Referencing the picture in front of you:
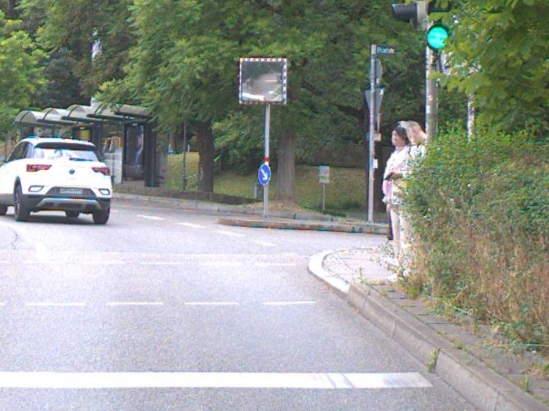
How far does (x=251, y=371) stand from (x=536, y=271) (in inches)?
75.7

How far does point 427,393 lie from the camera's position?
8122mm

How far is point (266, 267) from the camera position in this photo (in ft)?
51.8

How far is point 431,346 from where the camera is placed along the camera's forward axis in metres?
9.19

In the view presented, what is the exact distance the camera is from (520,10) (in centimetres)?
1045

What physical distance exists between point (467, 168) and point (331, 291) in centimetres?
257

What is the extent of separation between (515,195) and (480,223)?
0.87 metres

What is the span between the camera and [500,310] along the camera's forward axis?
943 cm

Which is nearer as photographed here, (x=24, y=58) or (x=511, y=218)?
(x=511, y=218)

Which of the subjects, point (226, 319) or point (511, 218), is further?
point (226, 319)

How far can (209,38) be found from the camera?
109ft

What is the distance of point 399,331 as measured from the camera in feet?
33.9

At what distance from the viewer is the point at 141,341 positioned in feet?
32.2

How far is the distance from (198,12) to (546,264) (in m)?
25.0

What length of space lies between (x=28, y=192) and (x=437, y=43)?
13.2 metres

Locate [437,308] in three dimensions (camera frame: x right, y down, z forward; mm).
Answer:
(1263, 757, 10672)

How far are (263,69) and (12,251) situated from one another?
12079mm

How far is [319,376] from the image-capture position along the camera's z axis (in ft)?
28.1

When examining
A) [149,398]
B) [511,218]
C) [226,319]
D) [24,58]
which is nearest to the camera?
[149,398]

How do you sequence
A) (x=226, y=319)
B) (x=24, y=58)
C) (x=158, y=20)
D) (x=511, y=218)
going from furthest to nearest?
(x=24, y=58) > (x=158, y=20) > (x=226, y=319) > (x=511, y=218)

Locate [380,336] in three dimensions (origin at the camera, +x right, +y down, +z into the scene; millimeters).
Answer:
(780, 927, 10179)

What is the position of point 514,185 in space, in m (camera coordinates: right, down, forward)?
(1.67, -0.14, 9.62)

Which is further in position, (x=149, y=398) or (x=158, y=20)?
(x=158, y=20)
